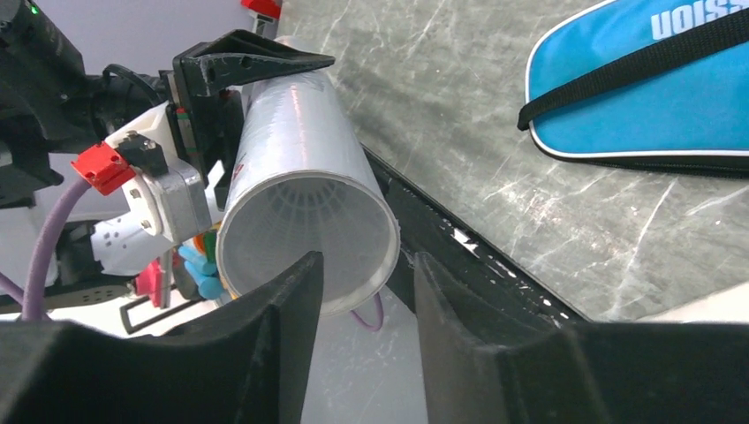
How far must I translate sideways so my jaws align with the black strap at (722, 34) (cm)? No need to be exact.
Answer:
Approximately 20 cm right.
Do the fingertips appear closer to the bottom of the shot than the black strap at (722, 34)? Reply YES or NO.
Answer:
YES.
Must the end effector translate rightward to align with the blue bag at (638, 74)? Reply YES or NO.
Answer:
YES
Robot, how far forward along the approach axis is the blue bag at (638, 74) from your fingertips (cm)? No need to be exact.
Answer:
Roughly 15 cm ahead of the tips.
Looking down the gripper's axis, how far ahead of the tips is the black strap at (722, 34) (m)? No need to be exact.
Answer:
Close to 0.14 m.
